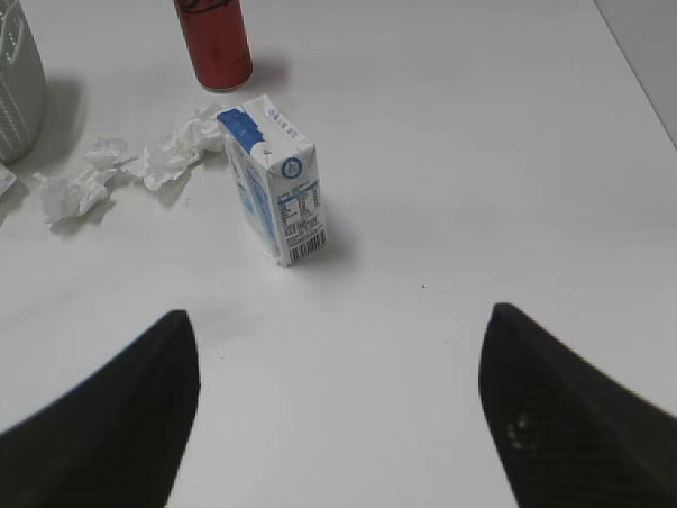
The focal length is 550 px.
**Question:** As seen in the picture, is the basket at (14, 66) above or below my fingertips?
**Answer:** Above.

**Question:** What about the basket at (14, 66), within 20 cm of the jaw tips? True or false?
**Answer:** False.

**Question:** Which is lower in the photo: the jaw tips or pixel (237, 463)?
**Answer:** Pixel (237, 463).

